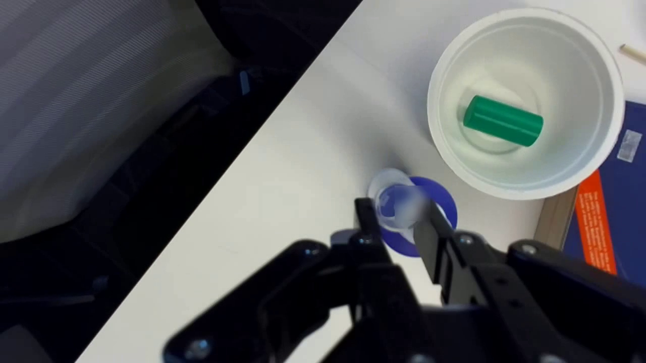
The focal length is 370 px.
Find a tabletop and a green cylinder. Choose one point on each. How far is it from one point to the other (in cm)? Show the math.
Tabletop: at (283, 176), depth ≈ 37.7 cm
Green cylinder: at (503, 121), depth ≈ 33.3 cm
Offset in the image plane ≈ 20.8 cm
Depth offset = 37.7 − 33.3 = 4.4 cm
Straight-line distance = √(offset in the image plane² + depth offset²) = √(20.8² + 4.4²) = 21.3 cm
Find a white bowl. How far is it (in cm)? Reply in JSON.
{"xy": [580, 75], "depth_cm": 32.4}
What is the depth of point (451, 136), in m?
0.354
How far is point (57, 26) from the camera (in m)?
0.353
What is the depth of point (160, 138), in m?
0.788
